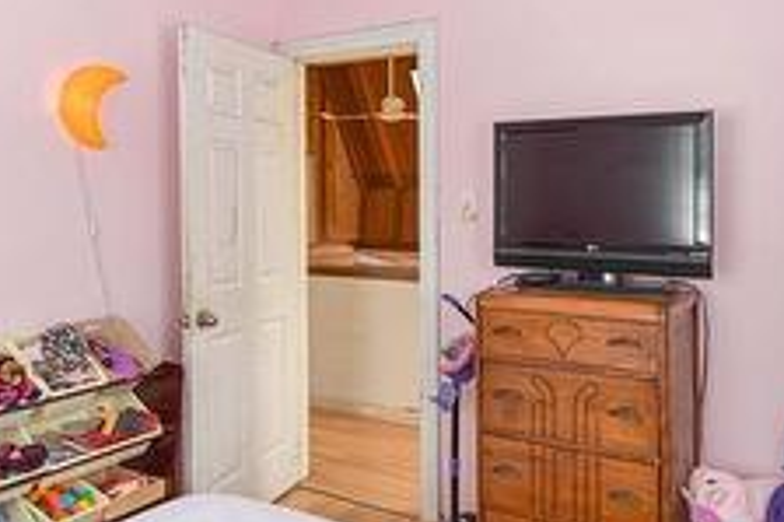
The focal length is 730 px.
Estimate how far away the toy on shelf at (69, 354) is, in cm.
252.1
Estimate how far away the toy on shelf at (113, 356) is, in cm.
268.3
